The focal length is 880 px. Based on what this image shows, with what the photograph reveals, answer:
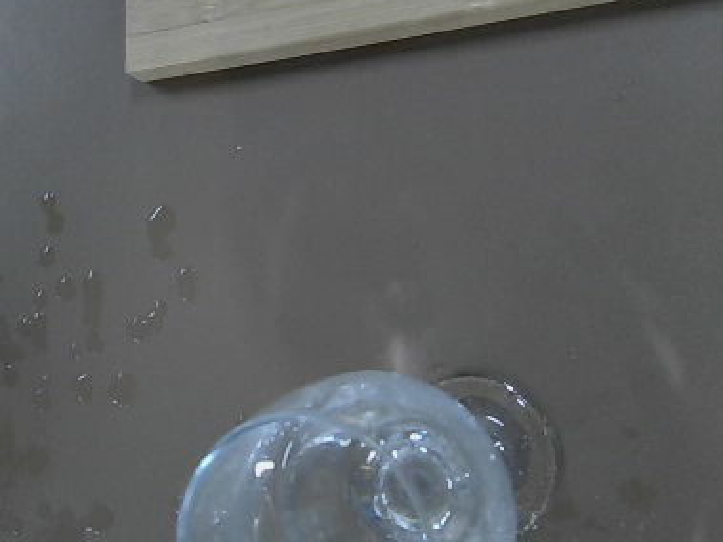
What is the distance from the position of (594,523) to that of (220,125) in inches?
9.78

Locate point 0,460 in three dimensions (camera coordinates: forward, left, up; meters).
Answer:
(0.467, 0.193, -0.102)

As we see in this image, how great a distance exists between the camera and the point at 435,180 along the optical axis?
402mm

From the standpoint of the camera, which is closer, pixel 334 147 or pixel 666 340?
pixel 666 340

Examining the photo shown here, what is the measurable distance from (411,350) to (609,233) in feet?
0.32

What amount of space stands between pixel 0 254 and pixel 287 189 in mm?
177

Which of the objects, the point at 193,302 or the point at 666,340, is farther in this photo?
the point at 193,302

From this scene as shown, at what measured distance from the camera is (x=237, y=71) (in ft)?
1.44

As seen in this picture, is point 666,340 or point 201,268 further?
point 201,268

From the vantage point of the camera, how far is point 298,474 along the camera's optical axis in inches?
8.31

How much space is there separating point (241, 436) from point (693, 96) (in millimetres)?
253

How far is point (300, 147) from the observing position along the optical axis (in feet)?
1.39

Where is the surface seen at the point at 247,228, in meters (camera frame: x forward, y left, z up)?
(0.430, 0.056, 0.021)

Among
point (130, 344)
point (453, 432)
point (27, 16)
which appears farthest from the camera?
point (27, 16)

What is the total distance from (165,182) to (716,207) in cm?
25.7

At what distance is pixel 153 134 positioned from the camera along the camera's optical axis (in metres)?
0.45

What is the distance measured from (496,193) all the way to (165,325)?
0.580 feet

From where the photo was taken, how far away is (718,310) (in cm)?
36.1

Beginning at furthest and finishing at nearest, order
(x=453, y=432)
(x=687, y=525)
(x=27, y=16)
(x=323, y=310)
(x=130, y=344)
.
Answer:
(x=27, y=16)
(x=130, y=344)
(x=323, y=310)
(x=687, y=525)
(x=453, y=432)

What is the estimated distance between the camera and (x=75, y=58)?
474mm

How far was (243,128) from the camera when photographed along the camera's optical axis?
0.44 metres

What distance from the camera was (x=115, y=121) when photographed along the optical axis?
0.46 metres

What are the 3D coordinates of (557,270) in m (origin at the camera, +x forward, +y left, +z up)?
(0.382, -0.082, 0.001)
